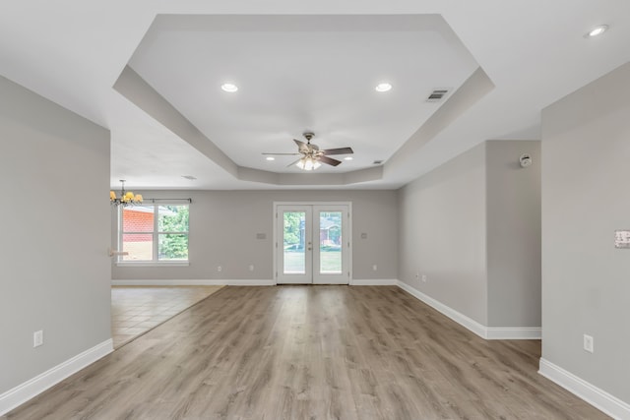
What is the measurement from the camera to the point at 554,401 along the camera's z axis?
2566 millimetres

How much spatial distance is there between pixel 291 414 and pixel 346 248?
602 centimetres

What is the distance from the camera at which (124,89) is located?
8.79 feet

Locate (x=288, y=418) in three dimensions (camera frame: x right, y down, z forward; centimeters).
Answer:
(-18, 145, 232)

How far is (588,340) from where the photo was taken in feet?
8.55

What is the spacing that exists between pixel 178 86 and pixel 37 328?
2329 mm

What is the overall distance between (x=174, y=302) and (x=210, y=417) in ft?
13.9

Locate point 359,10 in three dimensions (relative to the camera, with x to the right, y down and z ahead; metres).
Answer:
(0.23, -1.03, 1.73)

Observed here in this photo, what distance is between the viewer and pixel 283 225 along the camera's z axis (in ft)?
27.3

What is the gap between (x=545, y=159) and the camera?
309cm

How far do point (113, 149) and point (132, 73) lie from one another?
6.45 ft

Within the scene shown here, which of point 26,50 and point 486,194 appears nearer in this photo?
point 26,50

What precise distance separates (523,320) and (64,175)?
5.17 metres

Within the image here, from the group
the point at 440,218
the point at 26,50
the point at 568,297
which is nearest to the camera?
the point at 26,50

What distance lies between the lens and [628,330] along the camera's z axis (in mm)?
2291

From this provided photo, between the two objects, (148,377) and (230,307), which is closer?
(148,377)

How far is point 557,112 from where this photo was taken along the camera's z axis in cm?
294

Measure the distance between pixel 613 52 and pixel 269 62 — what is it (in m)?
2.33

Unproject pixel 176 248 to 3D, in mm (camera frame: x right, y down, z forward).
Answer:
(-3445, 956, 8336)

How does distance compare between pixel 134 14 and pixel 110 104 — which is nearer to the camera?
pixel 134 14

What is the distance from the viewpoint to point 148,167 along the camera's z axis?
5598 mm

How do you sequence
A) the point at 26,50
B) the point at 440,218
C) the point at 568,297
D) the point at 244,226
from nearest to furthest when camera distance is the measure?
the point at 26,50 < the point at 568,297 < the point at 440,218 < the point at 244,226

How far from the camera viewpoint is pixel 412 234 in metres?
7.07
